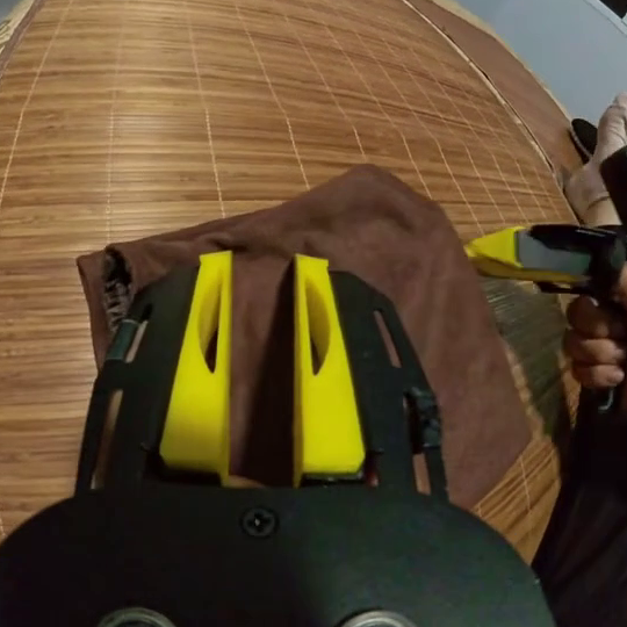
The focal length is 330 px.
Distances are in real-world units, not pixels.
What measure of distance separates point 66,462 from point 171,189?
17.8 centimetres

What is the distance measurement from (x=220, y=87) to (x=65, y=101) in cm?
14.0

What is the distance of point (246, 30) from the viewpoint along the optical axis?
0.299 meters

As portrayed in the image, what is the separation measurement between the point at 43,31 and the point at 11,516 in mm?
426

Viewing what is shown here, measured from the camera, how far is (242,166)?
8.96 inches

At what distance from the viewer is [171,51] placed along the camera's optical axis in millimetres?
237

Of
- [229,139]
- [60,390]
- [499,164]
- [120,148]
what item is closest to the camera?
[60,390]

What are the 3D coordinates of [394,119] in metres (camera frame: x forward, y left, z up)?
(0.345, -0.104, 0.226)

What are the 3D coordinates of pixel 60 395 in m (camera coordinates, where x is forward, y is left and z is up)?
(0.133, 0.125, -0.047)

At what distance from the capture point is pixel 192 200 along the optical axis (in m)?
0.201

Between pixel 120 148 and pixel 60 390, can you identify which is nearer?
pixel 60 390

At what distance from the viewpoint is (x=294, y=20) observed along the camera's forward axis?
355mm

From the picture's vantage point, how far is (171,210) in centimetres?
19.2

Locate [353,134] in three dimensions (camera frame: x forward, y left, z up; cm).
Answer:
(30.0, -4.6, 17.8)

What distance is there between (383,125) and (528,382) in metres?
0.308

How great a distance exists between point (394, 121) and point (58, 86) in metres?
0.356

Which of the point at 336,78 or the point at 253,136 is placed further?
the point at 336,78

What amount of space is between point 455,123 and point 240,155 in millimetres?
360

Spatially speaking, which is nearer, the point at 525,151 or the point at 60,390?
the point at 60,390

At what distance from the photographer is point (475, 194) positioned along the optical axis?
36.1 centimetres

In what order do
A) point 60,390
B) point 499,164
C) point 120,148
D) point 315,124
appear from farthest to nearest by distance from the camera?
point 499,164
point 315,124
point 120,148
point 60,390

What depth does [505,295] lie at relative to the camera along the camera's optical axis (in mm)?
309

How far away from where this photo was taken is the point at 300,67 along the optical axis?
0.309 m
